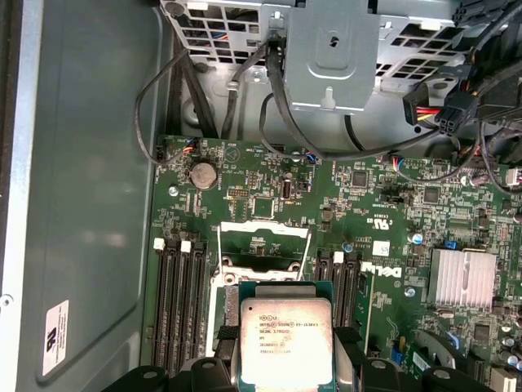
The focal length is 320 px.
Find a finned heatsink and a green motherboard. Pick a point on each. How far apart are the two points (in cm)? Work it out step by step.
Finned heatsink: at (462, 275), depth ≈ 24.5 cm
Green motherboard: at (311, 218), depth ≈ 25.6 cm
Gap in the image plane ≈ 12.3 cm
Depth gap = 25.6 - 24.5 = 1.1 cm
Distance = sqrt(gap in the image plane^2 + depth gap^2) = sqrt(12.3^2 + 1.1^2) = 12.3 cm
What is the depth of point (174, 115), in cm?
27.1
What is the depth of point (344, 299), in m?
0.25
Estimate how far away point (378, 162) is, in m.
0.26
